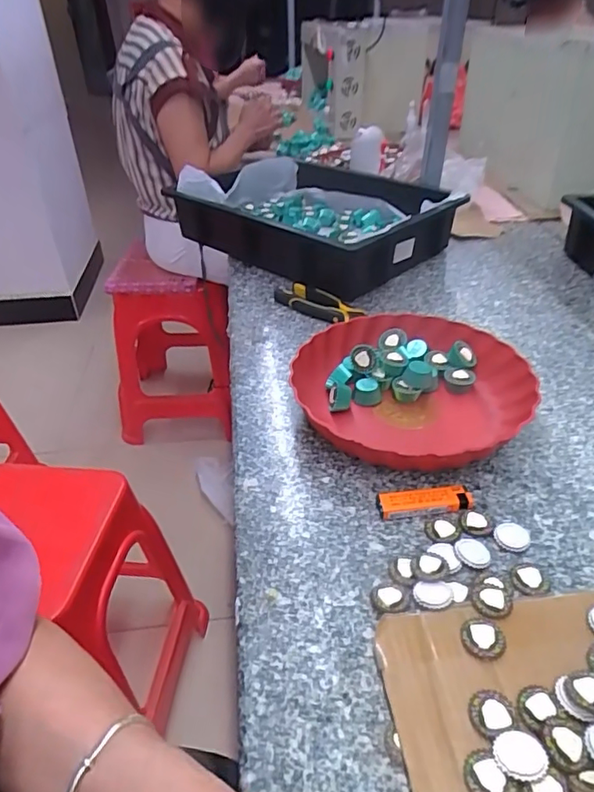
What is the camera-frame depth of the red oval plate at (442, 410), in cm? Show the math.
Edges: (290, 385), (539, 385)
Actual size parallel to the image plane ≈ 26.3 cm
Size in the image = 539 − 290 = 249 px
Focal length ≈ 540 px
Distance from the camera = focal length × actual size / size in the image = 540 × 26.3 / 249 = 57.0 cm
